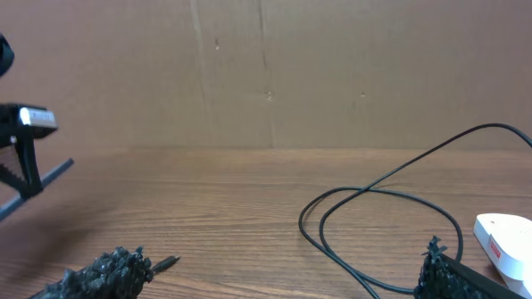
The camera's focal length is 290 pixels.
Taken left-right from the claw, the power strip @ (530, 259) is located 21.9 cm to the right.
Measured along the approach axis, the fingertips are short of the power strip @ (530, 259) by 12.5 cm.
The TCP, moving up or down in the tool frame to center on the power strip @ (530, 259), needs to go 11.5 cm down.
